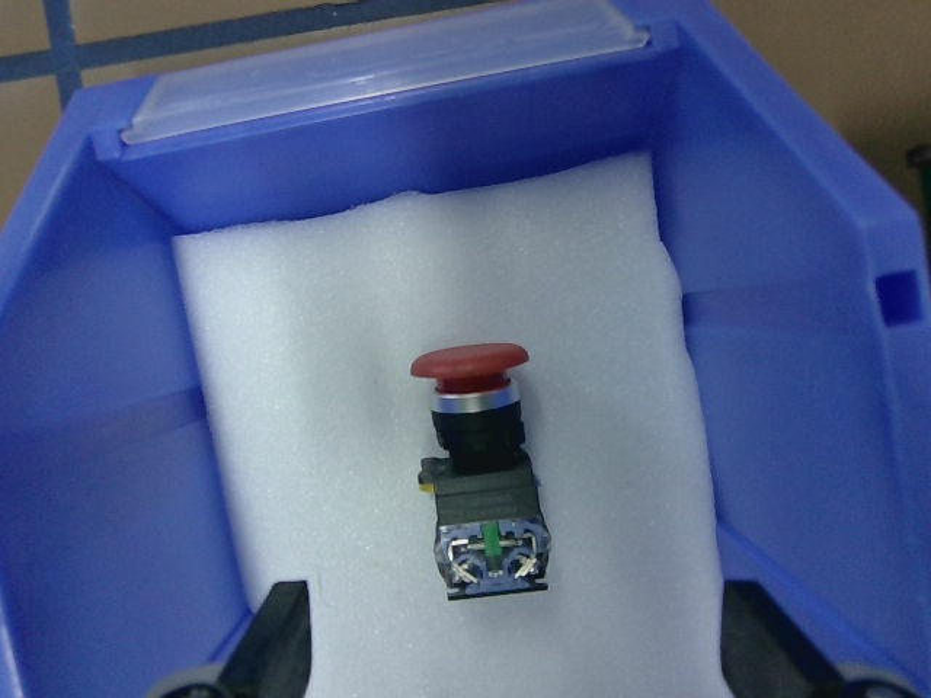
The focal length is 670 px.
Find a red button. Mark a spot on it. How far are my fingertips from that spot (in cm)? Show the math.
Where the fingertips would meet: pixel (521, 593), depth ≈ 16.0 cm
Red button: pixel (473, 367), depth ≈ 20.5 cm
Forward = object depth - fingertip depth = 20.5 - 16.0 = 4.5 cm
Right of the fingertips ≈ -1.1 cm
Down from the fingertips ≈ -5.3 cm
Total distance = √(forward² + right² + down²) = √(4.5² + (-1.1)² + (-5.3)²) = 7.0 cm
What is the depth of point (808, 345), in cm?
16.0
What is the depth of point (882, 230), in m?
0.13
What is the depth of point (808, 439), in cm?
16.9
